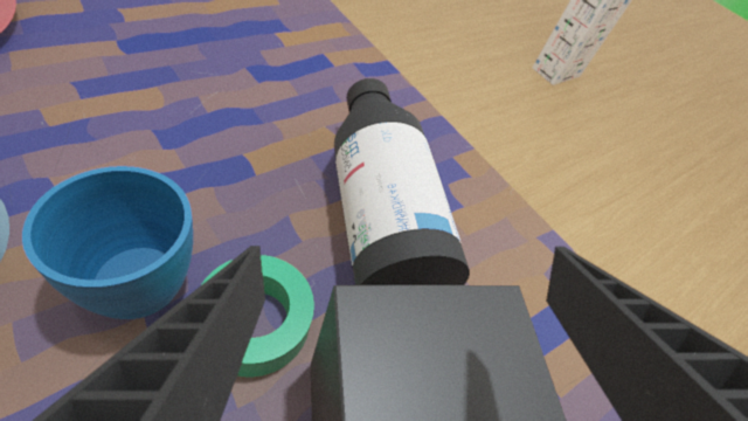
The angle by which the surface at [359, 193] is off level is 57 deg.
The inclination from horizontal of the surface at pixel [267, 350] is 0 deg.
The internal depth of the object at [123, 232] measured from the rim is 5.0 cm.
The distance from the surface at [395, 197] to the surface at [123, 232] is 13.7 cm.
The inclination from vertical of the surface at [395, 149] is 83 deg.
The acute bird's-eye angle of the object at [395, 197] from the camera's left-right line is 80 deg.
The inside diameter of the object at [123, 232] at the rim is 5.5 cm.
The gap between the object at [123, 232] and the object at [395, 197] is 7.5 cm.
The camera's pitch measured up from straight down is 40 deg.
